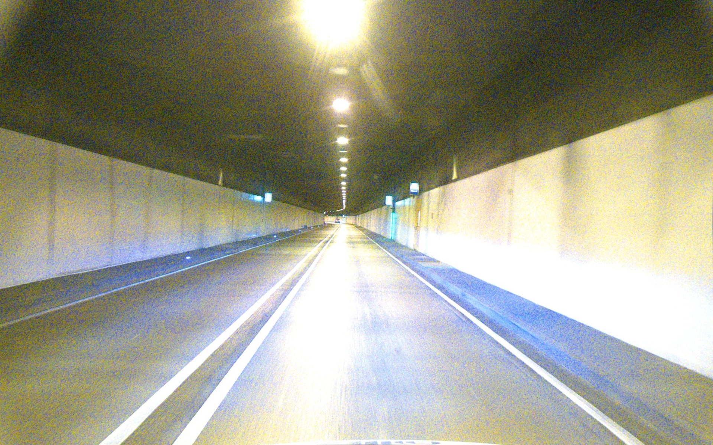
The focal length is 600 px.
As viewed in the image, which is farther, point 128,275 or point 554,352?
point 128,275

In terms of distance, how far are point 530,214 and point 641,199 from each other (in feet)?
14.1

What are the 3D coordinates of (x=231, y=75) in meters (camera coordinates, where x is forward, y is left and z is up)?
(14.89, 3.24, 3.40)

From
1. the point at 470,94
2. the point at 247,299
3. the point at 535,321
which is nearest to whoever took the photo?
the point at 535,321

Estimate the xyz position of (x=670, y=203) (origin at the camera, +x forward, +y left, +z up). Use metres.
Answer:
(6.58, -3.39, 0.17)

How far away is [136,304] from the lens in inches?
420

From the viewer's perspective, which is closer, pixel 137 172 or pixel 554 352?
pixel 554 352

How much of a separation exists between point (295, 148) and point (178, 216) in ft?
32.9

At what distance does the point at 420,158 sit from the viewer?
1158 inches

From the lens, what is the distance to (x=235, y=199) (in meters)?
32.3

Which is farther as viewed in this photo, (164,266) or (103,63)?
(164,266)

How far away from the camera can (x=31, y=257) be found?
11510 millimetres

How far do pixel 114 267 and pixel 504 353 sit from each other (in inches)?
472

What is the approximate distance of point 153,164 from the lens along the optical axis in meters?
18.6

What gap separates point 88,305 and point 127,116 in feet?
24.2

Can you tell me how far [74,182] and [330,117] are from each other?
950 cm

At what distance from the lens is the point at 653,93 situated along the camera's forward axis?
7.06 m

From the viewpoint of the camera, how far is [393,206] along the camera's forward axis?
44.1m

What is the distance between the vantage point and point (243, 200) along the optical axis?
34740 mm

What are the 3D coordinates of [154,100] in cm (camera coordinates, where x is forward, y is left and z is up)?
(1813, 629, 341)

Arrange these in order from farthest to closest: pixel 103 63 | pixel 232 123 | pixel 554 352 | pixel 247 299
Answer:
pixel 232 123, pixel 103 63, pixel 247 299, pixel 554 352

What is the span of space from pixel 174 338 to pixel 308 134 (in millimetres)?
18400

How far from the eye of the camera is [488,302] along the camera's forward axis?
1053cm
